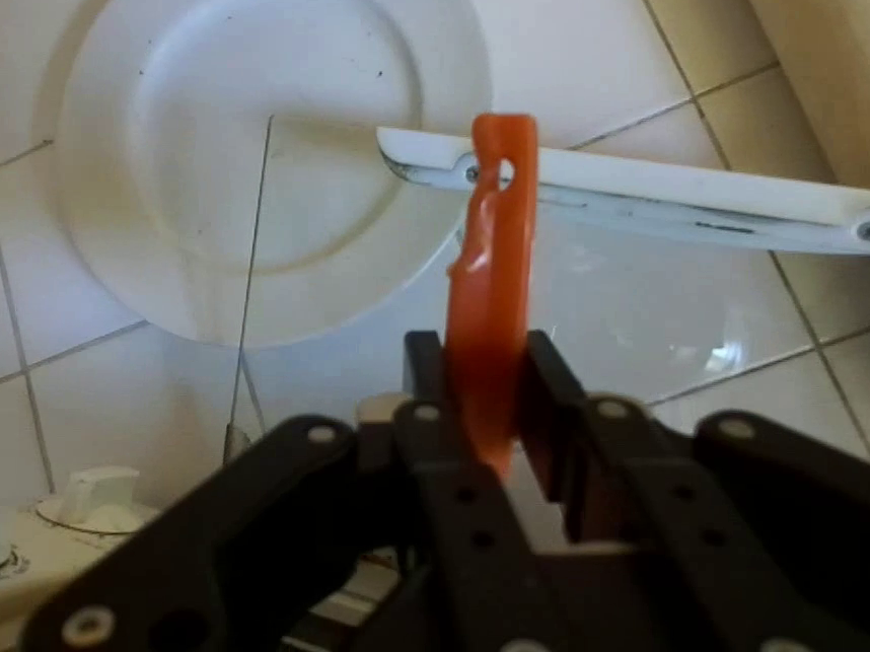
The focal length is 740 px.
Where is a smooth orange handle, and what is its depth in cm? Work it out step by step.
Pixel: (491, 273)
Endpoints: (449, 291), (527, 297)
Size in the image = √((527 − 449)² + (297 − 291)²) = 78 px
True size ≈ 1.7 cm
Depth = focal length × true size ÷ size in the image = 740 × 1.7 ÷ 78 = 16.1 cm
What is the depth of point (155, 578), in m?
0.089
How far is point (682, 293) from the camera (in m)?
0.299
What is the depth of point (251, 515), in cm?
10.0
